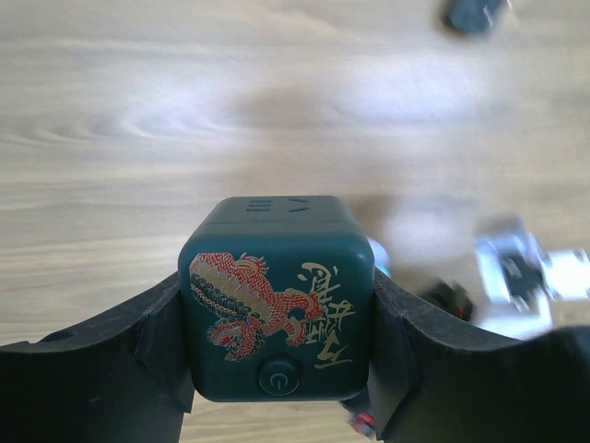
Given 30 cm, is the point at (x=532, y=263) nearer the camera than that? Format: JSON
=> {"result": true}
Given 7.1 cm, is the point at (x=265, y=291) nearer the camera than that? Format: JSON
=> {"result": false}
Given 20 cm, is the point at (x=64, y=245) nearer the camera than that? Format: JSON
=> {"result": false}
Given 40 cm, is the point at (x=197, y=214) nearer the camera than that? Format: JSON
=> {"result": true}
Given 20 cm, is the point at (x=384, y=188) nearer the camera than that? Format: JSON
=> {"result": false}
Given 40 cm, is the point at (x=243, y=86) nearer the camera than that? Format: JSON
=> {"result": true}
